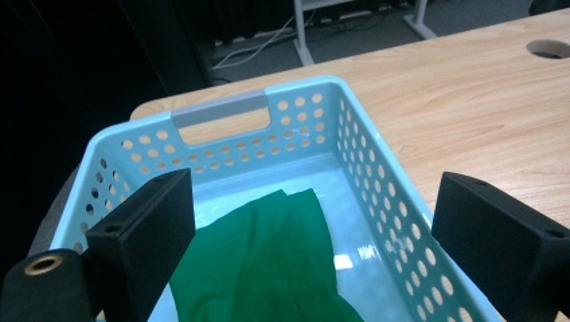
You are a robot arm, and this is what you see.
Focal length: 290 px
Question: Tell me which of the spot at column 96, row 266 and the spot at column 20, row 129 is more distant from the lens.
Answer: the spot at column 20, row 129

Question: How far into the scene is the spot at column 371, row 222, counting from the camera?
Answer: 9.1 inches

Question: What's the range from the camera to the spot at column 179, row 117?
Answer: 9.5 inches

Question: Is it the spot at column 149, row 277 or the spot at column 339, row 278 that's closer to the camera?
Answer: the spot at column 149, row 277

Question: Tell me the distance between the camera and the spot at column 174, row 258.
Answer: 3.2 inches

